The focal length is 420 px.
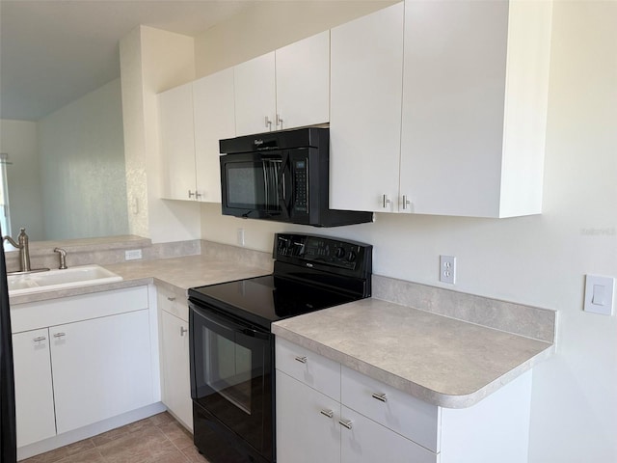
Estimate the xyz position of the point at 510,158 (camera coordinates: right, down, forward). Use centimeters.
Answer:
(60, -22, 126)

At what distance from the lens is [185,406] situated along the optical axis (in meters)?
2.36

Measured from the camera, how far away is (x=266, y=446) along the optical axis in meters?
1.73

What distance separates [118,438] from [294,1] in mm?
2631

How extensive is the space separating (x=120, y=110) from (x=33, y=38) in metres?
1.39

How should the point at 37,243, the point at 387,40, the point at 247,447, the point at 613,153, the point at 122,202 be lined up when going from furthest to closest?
the point at 122,202, the point at 37,243, the point at 247,447, the point at 387,40, the point at 613,153

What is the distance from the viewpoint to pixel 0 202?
672 centimetres

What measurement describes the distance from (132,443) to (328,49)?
7.57 ft

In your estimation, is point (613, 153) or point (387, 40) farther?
point (387, 40)

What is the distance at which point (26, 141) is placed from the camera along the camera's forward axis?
7.02 meters

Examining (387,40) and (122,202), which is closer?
(387,40)

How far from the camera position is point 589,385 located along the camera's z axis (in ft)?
4.47

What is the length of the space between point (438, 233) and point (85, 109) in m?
4.87

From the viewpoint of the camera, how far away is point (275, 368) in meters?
1.67

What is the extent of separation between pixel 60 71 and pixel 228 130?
263cm

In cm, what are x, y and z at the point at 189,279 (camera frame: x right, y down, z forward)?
(-68, 27, 242)

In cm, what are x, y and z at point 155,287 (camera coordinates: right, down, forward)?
(-92, 34, 254)

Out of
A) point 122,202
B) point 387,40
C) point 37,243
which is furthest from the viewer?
point 122,202

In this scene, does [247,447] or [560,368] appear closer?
[560,368]

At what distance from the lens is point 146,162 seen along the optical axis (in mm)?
2998

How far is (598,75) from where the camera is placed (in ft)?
4.19

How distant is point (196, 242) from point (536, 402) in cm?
250

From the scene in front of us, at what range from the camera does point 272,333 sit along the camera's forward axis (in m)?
1.65
